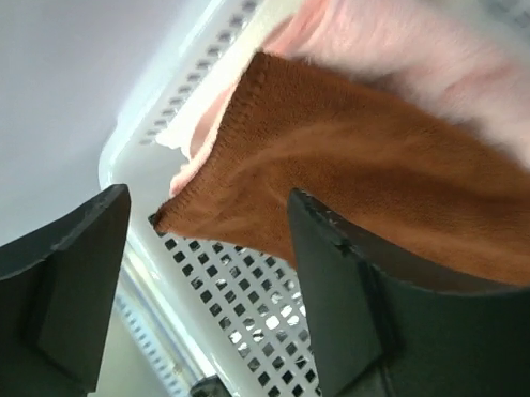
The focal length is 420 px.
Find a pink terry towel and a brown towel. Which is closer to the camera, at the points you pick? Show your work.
Pink terry towel: pixel (356, 27), depth ≈ 16.3 cm
Brown towel: pixel (403, 173), depth ≈ 19.9 cm
Comparison: 16.3 < 19.9
Answer: pink terry towel
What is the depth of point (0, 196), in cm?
25.8
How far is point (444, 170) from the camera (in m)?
0.187
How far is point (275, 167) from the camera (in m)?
0.222
